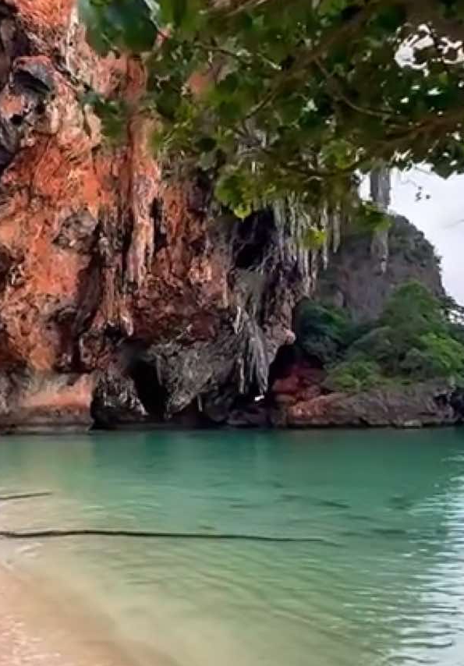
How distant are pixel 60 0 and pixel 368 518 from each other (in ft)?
54.0

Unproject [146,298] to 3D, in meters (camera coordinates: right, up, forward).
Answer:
(-2.48, 1.00, 23.40)

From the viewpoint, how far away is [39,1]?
19.2 meters

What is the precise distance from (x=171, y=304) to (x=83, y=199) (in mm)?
4315

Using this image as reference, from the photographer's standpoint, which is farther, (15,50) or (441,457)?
(15,50)

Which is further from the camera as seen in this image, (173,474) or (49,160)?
(49,160)

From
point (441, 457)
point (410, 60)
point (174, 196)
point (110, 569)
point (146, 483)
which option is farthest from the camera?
point (174, 196)

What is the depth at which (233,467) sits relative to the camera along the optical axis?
41.8 feet

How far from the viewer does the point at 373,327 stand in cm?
3127

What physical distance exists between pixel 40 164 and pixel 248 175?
18530 millimetres

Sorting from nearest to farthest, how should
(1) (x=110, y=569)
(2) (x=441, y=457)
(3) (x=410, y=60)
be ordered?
(3) (x=410, y=60) < (1) (x=110, y=569) < (2) (x=441, y=457)

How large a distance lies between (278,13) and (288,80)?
0.23 m

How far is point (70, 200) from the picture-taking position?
68.7 ft

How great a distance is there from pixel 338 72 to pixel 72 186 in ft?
63.1

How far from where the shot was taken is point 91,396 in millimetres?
24863

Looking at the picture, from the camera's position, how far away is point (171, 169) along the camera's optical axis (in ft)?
11.0

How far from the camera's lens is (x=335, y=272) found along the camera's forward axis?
1385 inches

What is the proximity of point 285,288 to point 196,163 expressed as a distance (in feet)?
82.3

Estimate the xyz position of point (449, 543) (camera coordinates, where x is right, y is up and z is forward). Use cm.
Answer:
(165, -161, 654)

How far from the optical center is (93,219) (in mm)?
21641

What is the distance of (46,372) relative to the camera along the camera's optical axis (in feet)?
75.8

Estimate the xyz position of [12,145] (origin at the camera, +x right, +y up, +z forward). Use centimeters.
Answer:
(-535, 458, 1949)

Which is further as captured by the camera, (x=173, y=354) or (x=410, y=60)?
(x=173, y=354)
